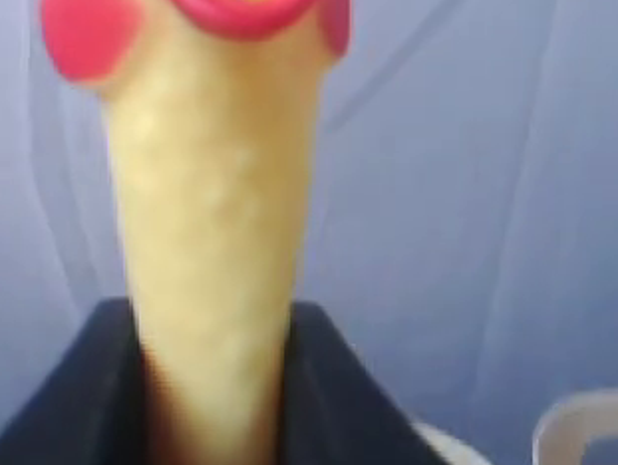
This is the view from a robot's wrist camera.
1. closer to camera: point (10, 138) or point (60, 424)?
It's point (60, 424).
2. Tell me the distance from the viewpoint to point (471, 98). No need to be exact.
About 25 in.
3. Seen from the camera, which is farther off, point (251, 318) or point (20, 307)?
I think point (20, 307).
